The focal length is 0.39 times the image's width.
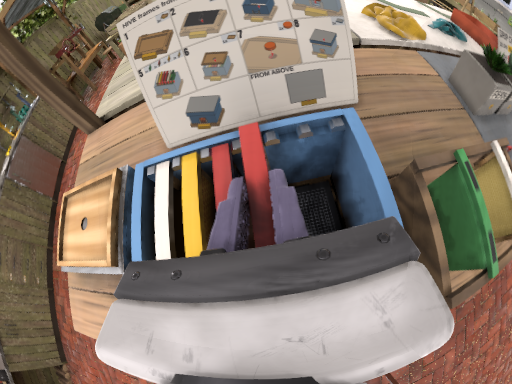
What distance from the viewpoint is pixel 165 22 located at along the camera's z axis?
241mm

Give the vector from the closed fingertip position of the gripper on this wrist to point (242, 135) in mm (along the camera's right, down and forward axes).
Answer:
(-14, -43, 15)

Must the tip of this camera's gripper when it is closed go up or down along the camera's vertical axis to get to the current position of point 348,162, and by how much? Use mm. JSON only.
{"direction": "up", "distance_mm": 27}

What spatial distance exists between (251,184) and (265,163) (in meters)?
0.020

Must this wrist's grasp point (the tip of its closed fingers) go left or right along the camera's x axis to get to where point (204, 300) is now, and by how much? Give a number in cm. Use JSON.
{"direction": "left", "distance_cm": 1.8}

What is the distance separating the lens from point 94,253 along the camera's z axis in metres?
0.302

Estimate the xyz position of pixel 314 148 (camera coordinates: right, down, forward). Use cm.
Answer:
(6.4, -4.8, 21.2)

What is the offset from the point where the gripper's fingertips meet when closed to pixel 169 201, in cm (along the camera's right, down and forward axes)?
(-8.8, 1.5, 3.4)

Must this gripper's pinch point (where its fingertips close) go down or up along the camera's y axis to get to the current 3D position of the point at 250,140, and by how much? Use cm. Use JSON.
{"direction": "up", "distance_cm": 3.7}

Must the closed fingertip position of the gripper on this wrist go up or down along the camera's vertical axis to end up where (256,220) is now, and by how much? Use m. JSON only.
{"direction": "down", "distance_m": 0.025}

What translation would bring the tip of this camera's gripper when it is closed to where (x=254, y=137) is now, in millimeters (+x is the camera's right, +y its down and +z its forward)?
(-4, -40, 11)

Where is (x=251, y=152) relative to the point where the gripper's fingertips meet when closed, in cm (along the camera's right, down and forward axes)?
(-0.6, -2.6, 0.6)

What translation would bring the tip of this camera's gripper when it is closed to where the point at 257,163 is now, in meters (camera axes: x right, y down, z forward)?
(-0.001, -0.016, 0.001)

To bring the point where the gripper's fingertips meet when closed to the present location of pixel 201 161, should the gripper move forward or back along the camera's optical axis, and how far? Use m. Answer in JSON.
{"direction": "forward", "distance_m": 0.048}

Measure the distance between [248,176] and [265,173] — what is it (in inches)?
0.51

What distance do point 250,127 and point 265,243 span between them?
0.324 feet

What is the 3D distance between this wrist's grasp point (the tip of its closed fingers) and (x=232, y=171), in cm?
4.3

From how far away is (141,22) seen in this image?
23.1 centimetres

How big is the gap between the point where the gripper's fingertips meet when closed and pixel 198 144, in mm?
87

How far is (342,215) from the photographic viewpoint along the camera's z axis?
272mm
